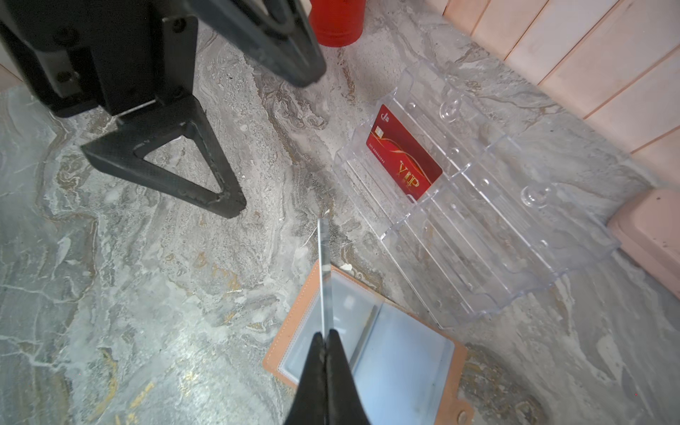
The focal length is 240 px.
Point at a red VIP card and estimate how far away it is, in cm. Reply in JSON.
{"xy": [409, 164], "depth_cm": 23.6}
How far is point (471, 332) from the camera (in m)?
0.230
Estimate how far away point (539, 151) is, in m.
0.305
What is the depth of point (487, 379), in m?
0.216
